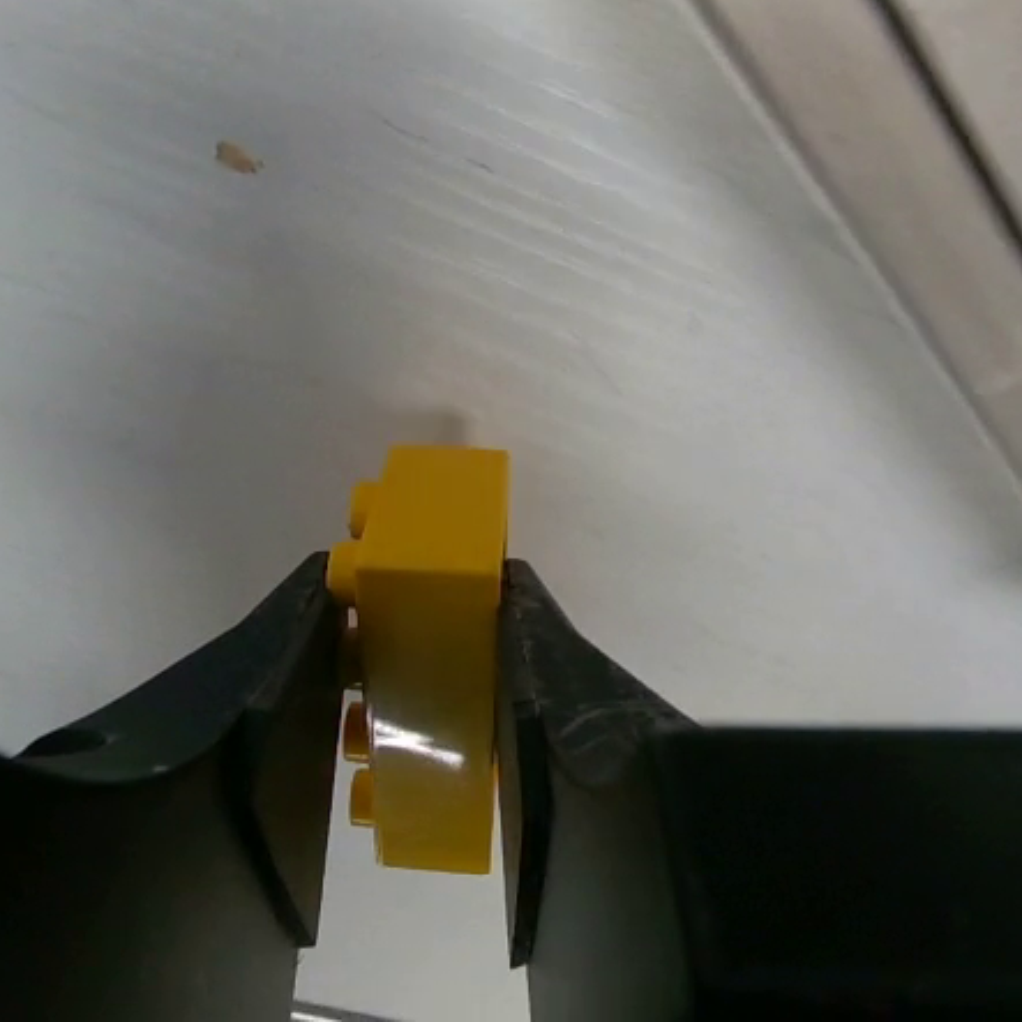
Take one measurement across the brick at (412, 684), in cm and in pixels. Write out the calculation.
Physical size ≈ 6.9 cm
Edges: (404, 866), (423, 446)
Apparent size = √((423 − 404)² + (866 − 446)²) = 420 px
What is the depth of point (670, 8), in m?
0.13
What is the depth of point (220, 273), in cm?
14.7
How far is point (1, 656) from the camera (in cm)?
18.4
